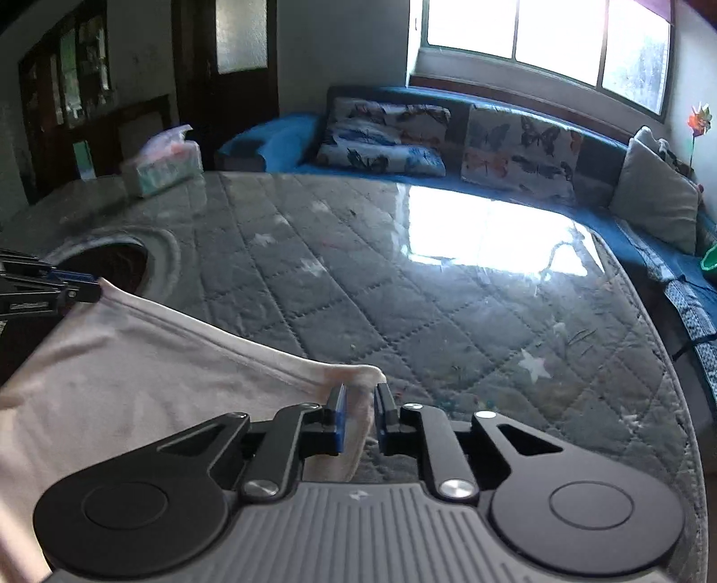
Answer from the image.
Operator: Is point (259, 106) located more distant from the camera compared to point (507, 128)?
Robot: Yes
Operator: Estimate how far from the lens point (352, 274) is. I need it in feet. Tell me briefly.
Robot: The camera depth at point (352, 274) is 0.9 feet.
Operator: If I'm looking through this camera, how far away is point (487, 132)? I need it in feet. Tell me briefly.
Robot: The range from the camera to point (487, 132) is 4.5 feet.
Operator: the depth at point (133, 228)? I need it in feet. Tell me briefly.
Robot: The depth of point (133, 228) is 1.2 feet.
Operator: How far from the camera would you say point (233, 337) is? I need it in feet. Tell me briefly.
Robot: The distance between the lens and point (233, 337) is 0.7 feet.
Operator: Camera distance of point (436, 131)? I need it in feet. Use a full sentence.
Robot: The distance between the camera and point (436, 131) comes out to 4.7 feet.
